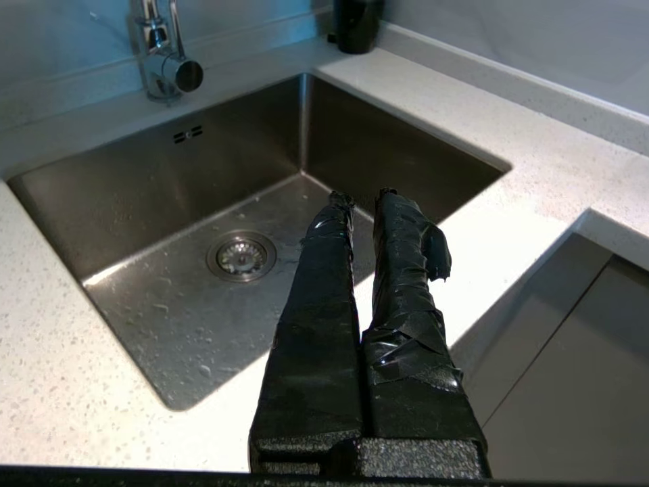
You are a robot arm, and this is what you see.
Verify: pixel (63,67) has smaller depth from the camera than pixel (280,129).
yep

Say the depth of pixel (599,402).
66.6 cm

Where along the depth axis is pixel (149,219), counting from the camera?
67.4 cm

